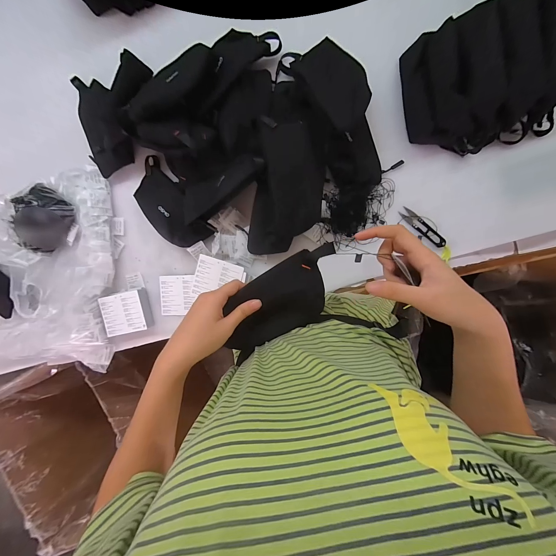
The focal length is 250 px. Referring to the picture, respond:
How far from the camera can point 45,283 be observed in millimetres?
530

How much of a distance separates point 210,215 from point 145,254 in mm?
188

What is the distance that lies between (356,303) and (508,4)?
0.498 metres

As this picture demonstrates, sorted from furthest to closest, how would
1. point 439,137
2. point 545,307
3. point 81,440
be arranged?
point 81,440 → point 545,307 → point 439,137

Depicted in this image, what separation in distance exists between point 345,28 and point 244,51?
0.729 feet

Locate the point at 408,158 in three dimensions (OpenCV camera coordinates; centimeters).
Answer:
(25.0, -22.7, 48.4)

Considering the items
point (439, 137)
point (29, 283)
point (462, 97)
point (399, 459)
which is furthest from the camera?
point (29, 283)

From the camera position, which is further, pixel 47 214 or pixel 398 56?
pixel 47 214

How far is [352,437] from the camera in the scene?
0.182 metres

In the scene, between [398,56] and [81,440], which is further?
[81,440]

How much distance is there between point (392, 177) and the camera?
1.614ft

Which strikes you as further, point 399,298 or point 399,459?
point 399,298

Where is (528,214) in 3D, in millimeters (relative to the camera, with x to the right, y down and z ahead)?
(470, -119, 473)

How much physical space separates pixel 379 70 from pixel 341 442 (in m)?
0.621

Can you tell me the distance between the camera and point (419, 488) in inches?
6.02

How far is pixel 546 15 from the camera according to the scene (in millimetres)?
363

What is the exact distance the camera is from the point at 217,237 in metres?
0.541

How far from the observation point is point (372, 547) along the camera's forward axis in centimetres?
13.6

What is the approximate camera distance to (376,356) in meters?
0.271

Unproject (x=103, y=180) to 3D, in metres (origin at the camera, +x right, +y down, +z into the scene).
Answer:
(-0.391, -0.220, 0.582)

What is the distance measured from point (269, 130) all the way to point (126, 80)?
0.305m

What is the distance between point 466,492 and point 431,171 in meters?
0.505

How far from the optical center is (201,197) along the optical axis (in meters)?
0.513
